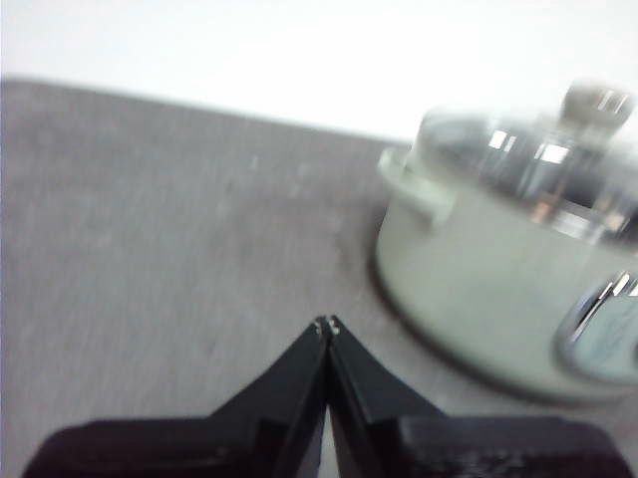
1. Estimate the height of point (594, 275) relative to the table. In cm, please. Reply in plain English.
Point (594, 275) is 11.5 centimetres above the table.
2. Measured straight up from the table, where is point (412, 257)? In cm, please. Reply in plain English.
Measured up from the table, point (412, 257) is at 6.5 centimetres.
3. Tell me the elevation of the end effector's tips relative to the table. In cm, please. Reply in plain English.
The tool tip's height over the table is 14.3 centimetres.
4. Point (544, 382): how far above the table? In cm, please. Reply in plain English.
Relative to the table, the height of point (544, 382) is 2.9 centimetres.
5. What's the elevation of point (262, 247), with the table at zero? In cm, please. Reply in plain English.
Measured up from the table, point (262, 247) is at 0.0 centimetres.
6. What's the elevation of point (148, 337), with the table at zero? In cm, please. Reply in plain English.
Measured up from the table, point (148, 337) is at 0.0 centimetres.
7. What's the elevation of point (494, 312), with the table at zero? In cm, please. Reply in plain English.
Relative to the table, the height of point (494, 312) is 6.7 centimetres.
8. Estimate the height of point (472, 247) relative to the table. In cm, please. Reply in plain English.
Point (472, 247) is 10.0 centimetres above the table.
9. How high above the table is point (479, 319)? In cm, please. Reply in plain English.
Relative to the table, the height of point (479, 319) is 5.6 centimetres.
